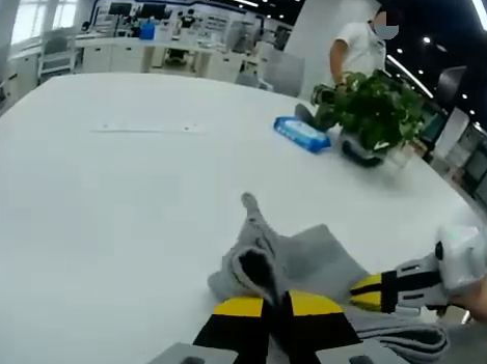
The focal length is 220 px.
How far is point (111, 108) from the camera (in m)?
0.440
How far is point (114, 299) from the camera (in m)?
0.166
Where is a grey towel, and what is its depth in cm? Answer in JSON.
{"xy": [321, 258], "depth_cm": 31.1}
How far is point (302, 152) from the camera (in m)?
0.587
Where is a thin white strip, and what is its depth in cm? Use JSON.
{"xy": [150, 127], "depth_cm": 42.8}
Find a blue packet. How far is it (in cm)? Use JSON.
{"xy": [302, 134], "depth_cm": 61.6}
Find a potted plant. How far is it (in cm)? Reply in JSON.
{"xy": [378, 113], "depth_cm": 56.7}
